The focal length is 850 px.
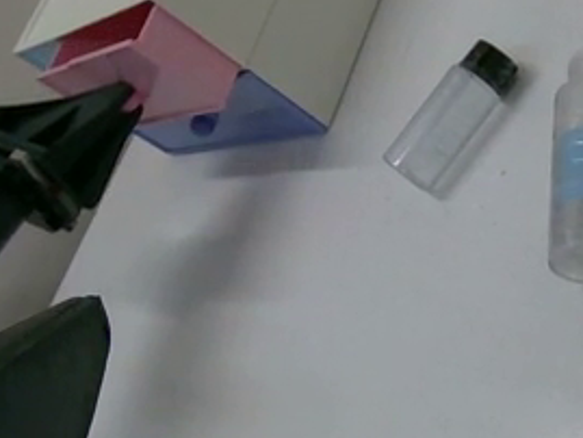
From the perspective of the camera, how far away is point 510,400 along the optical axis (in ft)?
1.292

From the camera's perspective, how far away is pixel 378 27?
634 millimetres

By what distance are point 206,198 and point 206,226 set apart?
3.2 cm

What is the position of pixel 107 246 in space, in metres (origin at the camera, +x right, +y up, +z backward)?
(-0.168, -0.025, -0.808)

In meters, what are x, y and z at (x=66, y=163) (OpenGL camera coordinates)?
(-0.143, 0.035, -0.560)

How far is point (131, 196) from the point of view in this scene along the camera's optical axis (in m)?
0.821

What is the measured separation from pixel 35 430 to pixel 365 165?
0.452m

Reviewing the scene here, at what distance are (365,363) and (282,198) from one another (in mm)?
179

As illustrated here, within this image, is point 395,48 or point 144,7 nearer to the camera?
point 144,7

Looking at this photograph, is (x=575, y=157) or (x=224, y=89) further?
(x=224, y=89)

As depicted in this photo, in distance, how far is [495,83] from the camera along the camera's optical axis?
0.477m

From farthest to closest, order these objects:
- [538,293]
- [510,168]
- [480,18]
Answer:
[480,18] > [510,168] > [538,293]

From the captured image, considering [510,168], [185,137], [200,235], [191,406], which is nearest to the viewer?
[510,168]

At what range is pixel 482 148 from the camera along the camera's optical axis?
48.9 centimetres

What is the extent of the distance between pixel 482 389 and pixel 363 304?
11.1 cm

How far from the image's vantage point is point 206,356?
0.602 m

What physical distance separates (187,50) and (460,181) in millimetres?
194

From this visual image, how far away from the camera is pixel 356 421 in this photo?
0.463m

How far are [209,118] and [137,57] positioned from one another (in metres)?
0.140

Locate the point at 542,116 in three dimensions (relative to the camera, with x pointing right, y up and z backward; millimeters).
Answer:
(140, 57, -462)

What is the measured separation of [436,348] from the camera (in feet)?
1.452

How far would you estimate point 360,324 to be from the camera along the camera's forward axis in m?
0.497

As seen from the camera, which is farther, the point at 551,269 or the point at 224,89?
the point at 224,89
